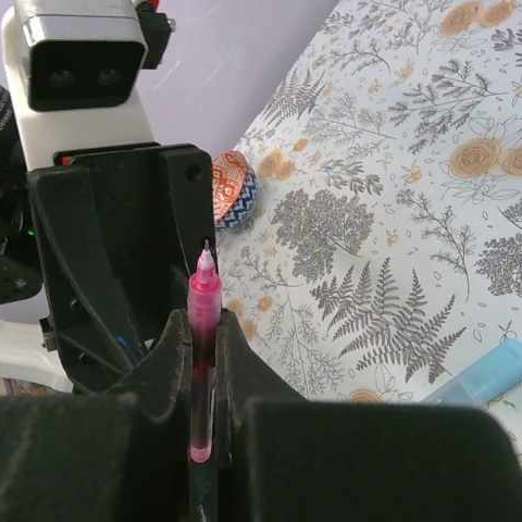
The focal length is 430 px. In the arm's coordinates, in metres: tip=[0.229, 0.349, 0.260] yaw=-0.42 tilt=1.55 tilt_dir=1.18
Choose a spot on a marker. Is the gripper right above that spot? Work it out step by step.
Marker: pixel (204, 283)
Going straight down, the gripper lands at: (487, 448)
Offset right in the picture ≈ 0.024 m (measured in the arm's xy plane; from this camera angle, the point appears left of the landing spot)
Offset up in the picture ≈ -0.007 m (measured in the arm's xy plane; from this camera angle, the point appears above the landing spot)
Picture right, in the arm's axes = (cos(yaw), sin(yaw)) = (cos(-0.42), sin(-0.42)) = (0.913, -0.408)
Picture up, in the arm's axes = (-sin(yaw), cos(yaw)) = (0.408, 0.913)
Move = offset right × picture right + offset up × picture up = 0.024 × (0.913, -0.408) + (-0.007) × (0.408, 0.913) = (0.019, -0.016) m
Target = tip + move = (0.229, 0.349) + (0.019, -0.016) = (0.248, 0.333) m
Distance to move = √(0.019² + (-0.016)²) = 0.025 m
Lined up (within 0.02 m)? 0.025 ≥ 0.02, so no
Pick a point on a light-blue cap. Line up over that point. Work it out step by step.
Light-blue cap: pixel (509, 363)
Going straight down, the gripper lands at: (487, 448)
Offset right in the picture ≈ 0.036 m
Offset up in the picture ≈ 0.041 m
Picture right, in the arm's axes = (cos(yaw), sin(yaw)) = (cos(-0.42), sin(-0.42)) = (0.913, -0.408)
Picture up, in the arm's axes = (-sin(yaw), cos(yaw)) = (0.408, 0.913)
Move = offset right × picture right + offset up × picture up = 0.036 × (0.913, -0.408) + 0.041 × (0.408, 0.913) = (0.050, 0.023) m
Target = tip + move = (0.229, 0.349) + (0.050, 0.023) = (0.279, 0.372) m
Distance to move = √(0.050² + 0.023²) = 0.055 m
Lined up before the move (within 0.02 m)? 0.055 ≥ 0.02, so no
